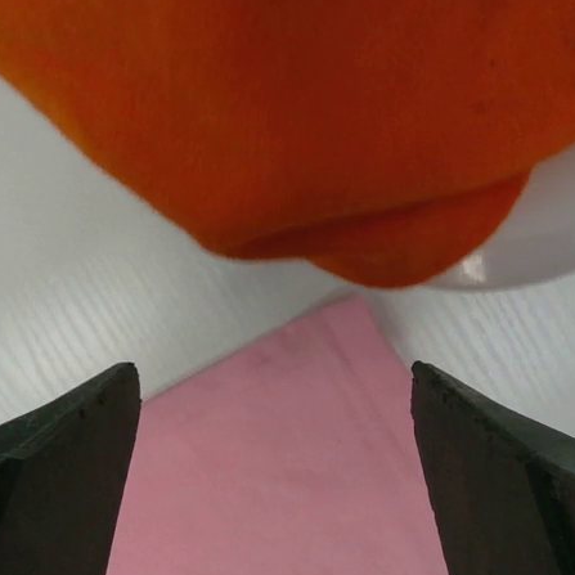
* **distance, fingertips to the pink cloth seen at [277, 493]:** 8.4cm
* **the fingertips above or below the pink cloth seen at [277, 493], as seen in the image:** above
